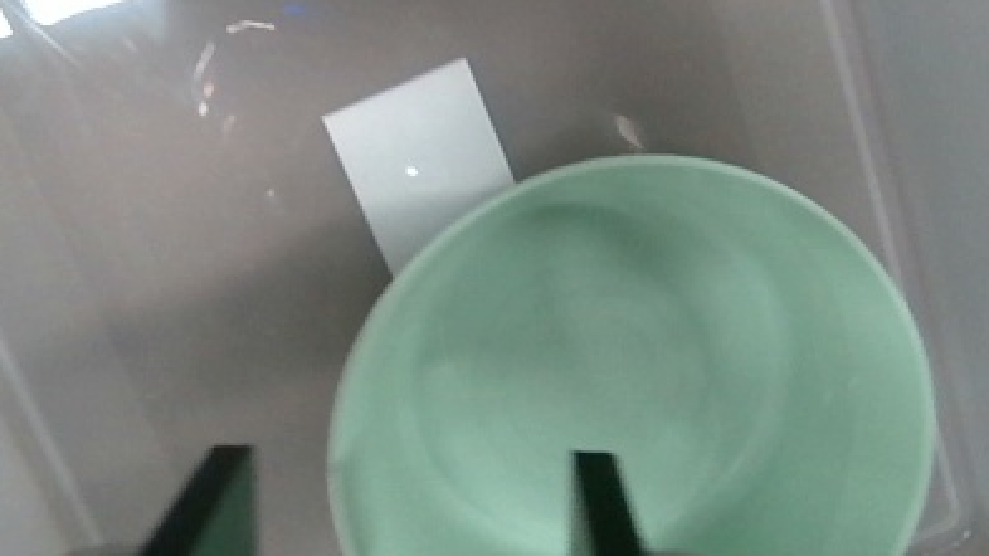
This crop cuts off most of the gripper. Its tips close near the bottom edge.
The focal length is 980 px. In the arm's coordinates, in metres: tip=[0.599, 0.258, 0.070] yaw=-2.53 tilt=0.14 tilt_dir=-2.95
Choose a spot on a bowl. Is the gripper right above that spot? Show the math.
Bowl: pixel (668, 383)
Where the gripper would land: (393, 400)
Offset right in the picture ≈ 0.068 m
Offset up in the picture ≈ -0.005 m
Picture right, in the arm's axes = (cos(yaw), sin(yaw)) = (cos(-2.53), sin(-2.53)) = (-0.819, -0.574)
Picture up, in the arm's axes = (-sin(yaw), cos(yaw)) = (0.574, -0.819)
Move = offset right * picture right + offset up * picture up = 0.068 * (-0.819, -0.574) + (-0.005) * (0.574, -0.819) = (-0.059, -0.035) m
New position = tip + move = (0.599, 0.258) + (-0.059, -0.035) = (0.540, 0.223) m
Distance to move = sqrt((-0.059)^2 + (-0.035)^2) = 0.069 m
Lined up (within 0.02 m)? 0.069 >= 0.02, so no
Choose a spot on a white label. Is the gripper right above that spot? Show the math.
White label: pixel (419, 159)
Where the gripper would land: (393, 400)
Offset right in the picture ≈ 0.008 m
Offset up in the picture ≈ 0.054 m
Picture right, in the arm's axes = (cos(yaw), sin(yaw)) = (cos(-2.53), sin(-2.53)) = (-0.819, -0.574)
Picture up, in the arm's axes = (-sin(yaw), cos(yaw)) = (0.574, -0.819)
Move = offset right * picture right + offset up * picture up = 0.008 * (-0.819, -0.574) + 0.054 * (0.574, -0.819) = (0.024, -0.049) m
New position = tip + move = (0.599, 0.258) + (0.024, -0.049) = (0.623, 0.209) m
Distance to move = sqrt(0.024^2 + (-0.049)^2) = 0.055 m
Lined up (within 0.02 m)? 0.055 >= 0.02, so no
